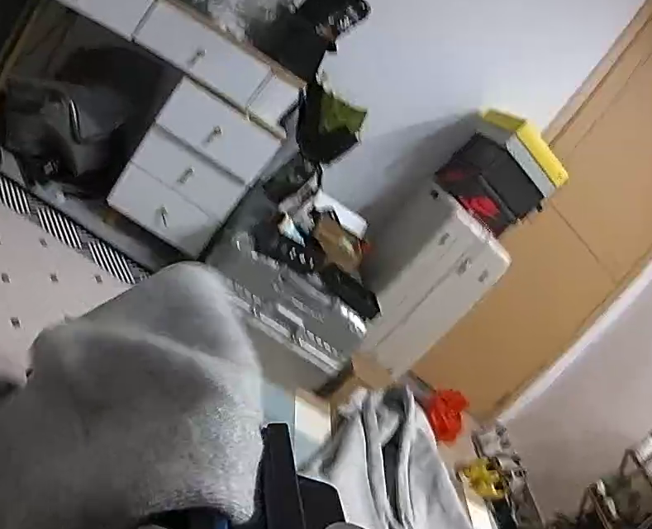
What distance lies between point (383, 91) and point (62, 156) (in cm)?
107.5

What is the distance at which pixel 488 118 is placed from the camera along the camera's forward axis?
5.448 ft

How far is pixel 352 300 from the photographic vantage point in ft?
4.37

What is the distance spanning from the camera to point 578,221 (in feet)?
6.51

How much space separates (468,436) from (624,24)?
1.81m

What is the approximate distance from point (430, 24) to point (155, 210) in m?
1.12

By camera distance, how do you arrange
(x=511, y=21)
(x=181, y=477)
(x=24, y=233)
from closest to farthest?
(x=181, y=477)
(x=24, y=233)
(x=511, y=21)

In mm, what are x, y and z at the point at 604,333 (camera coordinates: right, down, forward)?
(1345, 291, 2161)

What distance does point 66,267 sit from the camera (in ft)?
3.88

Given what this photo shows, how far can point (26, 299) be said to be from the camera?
1006mm

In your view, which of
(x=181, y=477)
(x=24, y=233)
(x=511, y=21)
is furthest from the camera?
(x=511, y=21)

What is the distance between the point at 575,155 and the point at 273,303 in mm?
1402

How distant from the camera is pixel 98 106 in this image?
1.35 metres

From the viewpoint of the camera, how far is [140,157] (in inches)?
52.11

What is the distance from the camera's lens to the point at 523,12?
1.61 metres

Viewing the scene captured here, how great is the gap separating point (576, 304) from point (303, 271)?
1.51 metres

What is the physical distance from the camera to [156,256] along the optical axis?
1.45 metres

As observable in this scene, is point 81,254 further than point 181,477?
Yes

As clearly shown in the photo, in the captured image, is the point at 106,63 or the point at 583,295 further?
the point at 583,295

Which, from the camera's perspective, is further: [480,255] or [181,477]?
[480,255]

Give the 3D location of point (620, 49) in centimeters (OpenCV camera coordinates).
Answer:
(121.4, -87.5, 167.5)

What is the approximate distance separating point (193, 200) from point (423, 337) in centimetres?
82.5

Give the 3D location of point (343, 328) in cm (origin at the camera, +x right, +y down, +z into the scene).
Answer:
(4.6, 16.5, 132.3)
